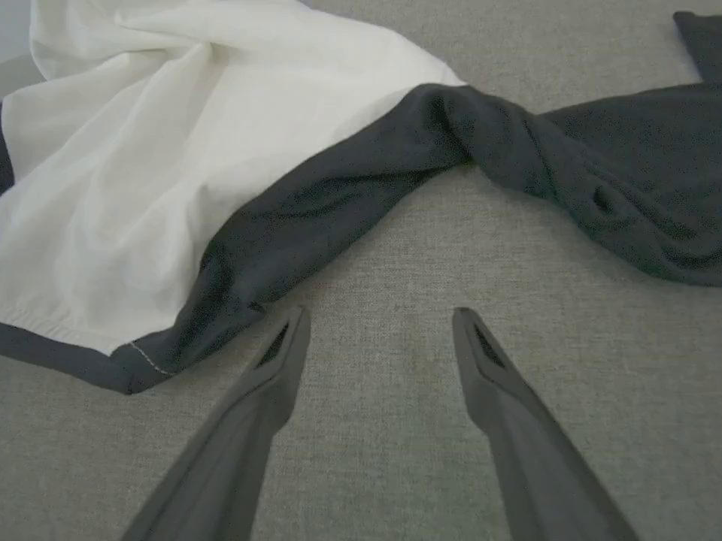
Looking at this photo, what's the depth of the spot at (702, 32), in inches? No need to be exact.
8 in

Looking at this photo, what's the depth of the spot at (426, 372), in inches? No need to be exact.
6 in

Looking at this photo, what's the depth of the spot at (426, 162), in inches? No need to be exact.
6 in

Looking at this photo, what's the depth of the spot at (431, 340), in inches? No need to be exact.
6 in

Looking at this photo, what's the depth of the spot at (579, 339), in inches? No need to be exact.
5 in

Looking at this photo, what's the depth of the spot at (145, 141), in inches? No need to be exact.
8 in

